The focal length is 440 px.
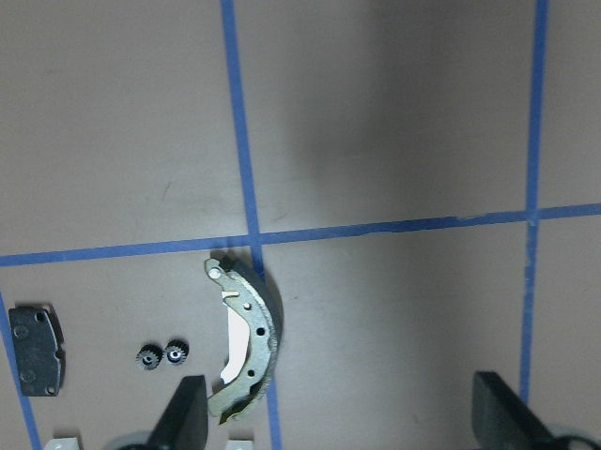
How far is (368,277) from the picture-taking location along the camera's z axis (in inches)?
15.34

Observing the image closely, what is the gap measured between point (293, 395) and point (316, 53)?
0.310m

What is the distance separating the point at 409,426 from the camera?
42.7 cm

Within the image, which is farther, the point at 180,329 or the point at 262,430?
the point at 262,430

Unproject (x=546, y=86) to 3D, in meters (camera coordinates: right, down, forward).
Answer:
(0.195, -0.113, 0.348)

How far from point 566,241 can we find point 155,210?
359 millimetres

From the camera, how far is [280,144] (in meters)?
0.362

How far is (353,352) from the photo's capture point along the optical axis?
40.8 centimetres

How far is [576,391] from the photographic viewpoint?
415 millimetres

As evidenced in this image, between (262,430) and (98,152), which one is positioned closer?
(98,152)

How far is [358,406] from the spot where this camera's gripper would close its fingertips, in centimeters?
29.0

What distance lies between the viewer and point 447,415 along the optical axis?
42.3 cm

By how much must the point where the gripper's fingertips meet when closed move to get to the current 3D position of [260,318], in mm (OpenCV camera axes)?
(-49, 23, 220)

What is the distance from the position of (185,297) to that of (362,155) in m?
0.203

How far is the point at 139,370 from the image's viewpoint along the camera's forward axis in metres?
0.416

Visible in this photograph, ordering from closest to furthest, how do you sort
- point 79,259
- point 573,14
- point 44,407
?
point 573,14 < point 79,259 < point 44,407

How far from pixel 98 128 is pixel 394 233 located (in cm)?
26.5

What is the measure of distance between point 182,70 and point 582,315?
1.346 ft

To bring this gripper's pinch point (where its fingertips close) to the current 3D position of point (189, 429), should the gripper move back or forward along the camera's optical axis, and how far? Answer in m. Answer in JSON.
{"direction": "back", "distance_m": 0.036}

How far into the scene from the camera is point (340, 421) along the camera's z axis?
0.426 meters

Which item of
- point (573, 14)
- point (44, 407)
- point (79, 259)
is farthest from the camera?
point (44, 407)

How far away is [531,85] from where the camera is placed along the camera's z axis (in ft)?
1.143

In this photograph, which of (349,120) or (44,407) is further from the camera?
(44,407)

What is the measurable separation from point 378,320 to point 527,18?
0.276m

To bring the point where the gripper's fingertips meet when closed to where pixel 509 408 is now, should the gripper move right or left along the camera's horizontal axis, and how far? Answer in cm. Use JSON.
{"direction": "right", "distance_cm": 4.5}

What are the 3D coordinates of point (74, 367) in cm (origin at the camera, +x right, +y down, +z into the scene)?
(-21.8, 13.5, 41.5)

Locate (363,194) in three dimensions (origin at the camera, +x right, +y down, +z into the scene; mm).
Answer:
(52, -28, 371)
